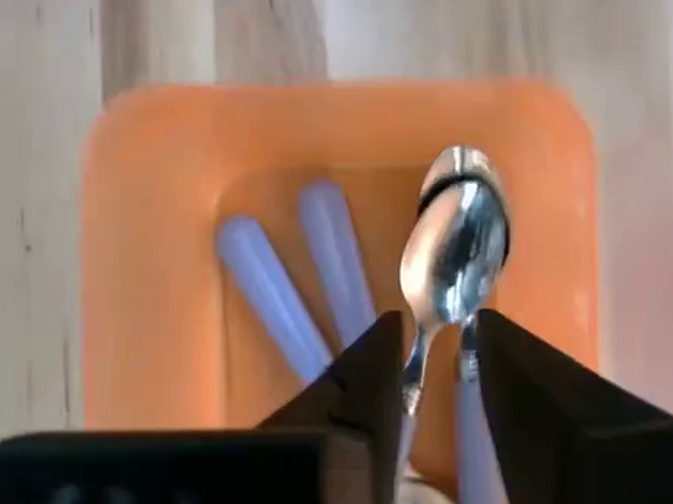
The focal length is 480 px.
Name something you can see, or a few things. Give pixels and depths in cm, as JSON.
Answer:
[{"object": "purple-handled spoon", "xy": [449, 263], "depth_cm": 13.0}]

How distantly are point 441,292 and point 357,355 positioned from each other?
5.8 centimetres

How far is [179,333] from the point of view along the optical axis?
165 mm

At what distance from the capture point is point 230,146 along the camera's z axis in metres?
0.154

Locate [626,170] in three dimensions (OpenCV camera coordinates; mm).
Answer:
(109, -31, 166)

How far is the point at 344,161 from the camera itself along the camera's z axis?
17.3 cm

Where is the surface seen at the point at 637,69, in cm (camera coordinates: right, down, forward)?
(11.3, -6.9, 16.6)

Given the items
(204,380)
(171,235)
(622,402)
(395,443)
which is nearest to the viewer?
(622,402)

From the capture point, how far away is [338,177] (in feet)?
0.581

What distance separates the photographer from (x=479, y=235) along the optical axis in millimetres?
131

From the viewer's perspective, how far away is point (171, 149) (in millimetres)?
140

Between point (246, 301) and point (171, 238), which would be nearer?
point (171, 238)

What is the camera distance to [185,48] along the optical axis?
0.614ft

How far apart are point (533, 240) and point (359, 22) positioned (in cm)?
10.5

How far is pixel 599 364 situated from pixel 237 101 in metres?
0.154

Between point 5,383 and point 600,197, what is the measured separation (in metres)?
0.236

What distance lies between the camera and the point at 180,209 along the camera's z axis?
6.29 inches
